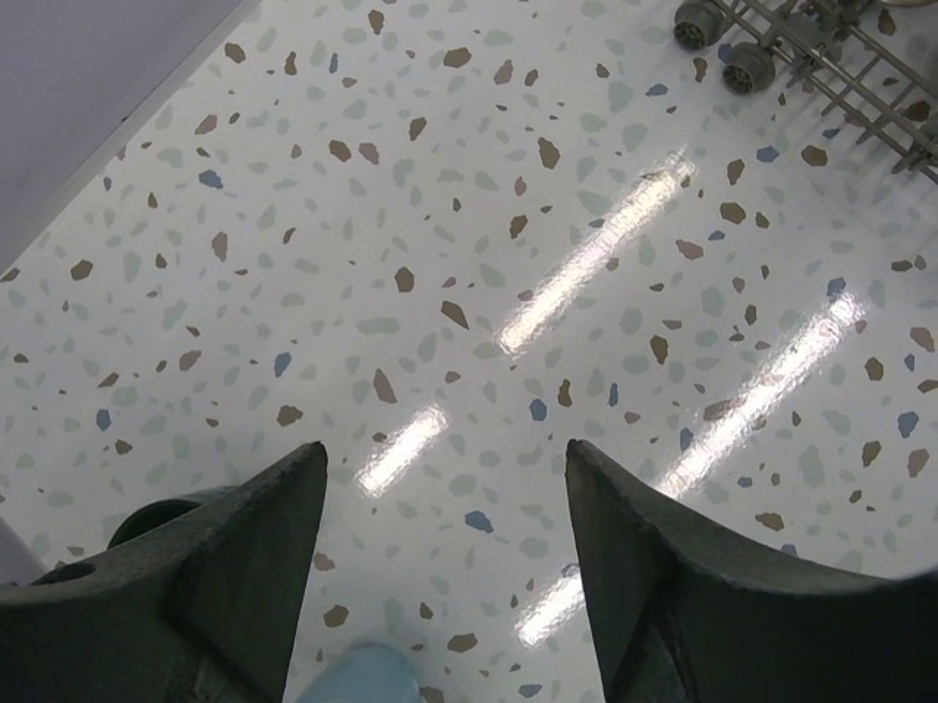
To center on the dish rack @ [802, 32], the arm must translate right.
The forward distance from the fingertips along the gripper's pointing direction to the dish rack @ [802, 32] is 28 cm.
